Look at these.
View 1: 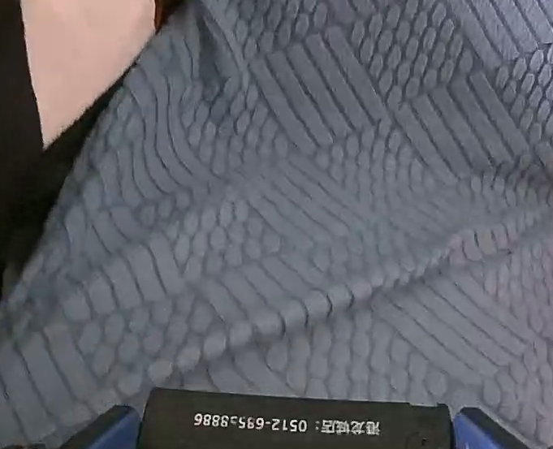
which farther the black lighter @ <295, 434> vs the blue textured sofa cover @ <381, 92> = The blue textured sofa cover.
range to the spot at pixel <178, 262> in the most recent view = 10.9 inches.
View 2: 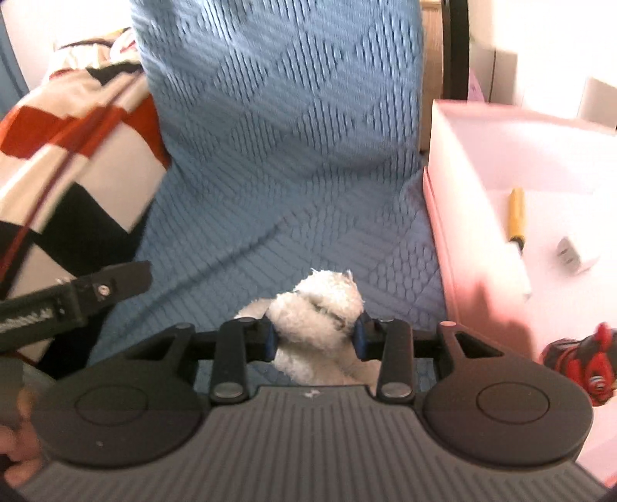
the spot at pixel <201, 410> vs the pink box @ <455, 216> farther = The pink box @ <455, 216>.
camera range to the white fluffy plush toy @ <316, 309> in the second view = 4.3 inches.
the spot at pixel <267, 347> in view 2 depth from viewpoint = 3.4 inches.
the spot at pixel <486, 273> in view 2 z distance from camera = 6.0 inches.
